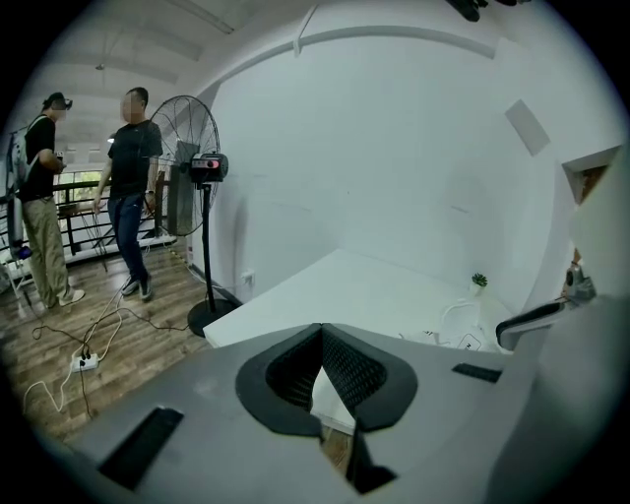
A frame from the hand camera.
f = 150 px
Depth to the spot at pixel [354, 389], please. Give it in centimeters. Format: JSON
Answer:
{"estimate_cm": 6.7}
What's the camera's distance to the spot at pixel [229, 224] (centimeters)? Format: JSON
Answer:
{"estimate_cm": 96.2}
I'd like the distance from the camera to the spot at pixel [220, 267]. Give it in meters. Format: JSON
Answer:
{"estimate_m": 1.108}
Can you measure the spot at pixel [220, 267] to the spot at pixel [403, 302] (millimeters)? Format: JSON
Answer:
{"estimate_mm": 1290}
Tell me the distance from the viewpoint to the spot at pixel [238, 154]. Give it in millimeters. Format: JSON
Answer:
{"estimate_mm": 831}
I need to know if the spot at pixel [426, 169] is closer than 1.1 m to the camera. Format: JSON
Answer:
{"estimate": true}
